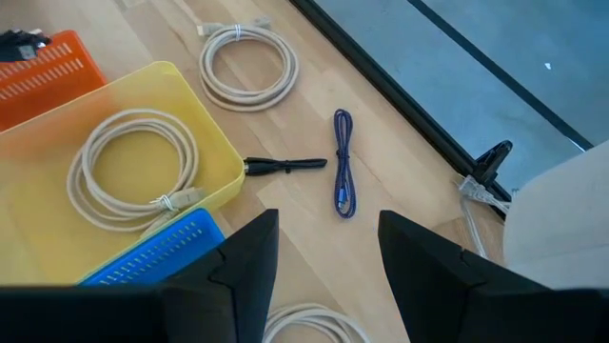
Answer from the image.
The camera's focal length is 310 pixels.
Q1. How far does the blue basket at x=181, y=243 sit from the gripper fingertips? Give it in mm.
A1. About 270 millimeters from the blue basket at x=181, y=243.

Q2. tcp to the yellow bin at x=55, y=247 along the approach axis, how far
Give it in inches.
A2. The yellow bin at x=55, y=247 is 7.7 inches ahead.

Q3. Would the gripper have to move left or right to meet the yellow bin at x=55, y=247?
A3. My answer: left.

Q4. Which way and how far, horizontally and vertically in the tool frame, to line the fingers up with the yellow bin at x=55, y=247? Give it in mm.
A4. Move the gripper 290 millimeters left and 147 millimeters down.

